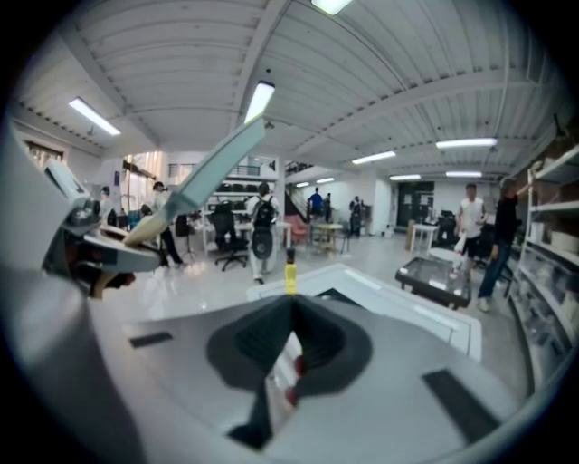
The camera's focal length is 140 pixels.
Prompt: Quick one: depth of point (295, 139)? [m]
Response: Estimated at 3.16 metres.

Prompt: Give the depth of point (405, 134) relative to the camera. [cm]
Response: Roughly 213 centimetres from the viewpoint.

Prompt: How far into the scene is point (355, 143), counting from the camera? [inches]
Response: I'd estimate 121 inches.

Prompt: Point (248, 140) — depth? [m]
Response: It's 0.17 metres away.

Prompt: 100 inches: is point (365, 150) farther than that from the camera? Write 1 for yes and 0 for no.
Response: 1

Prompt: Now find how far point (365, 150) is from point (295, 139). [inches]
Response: It's about 82 inches.

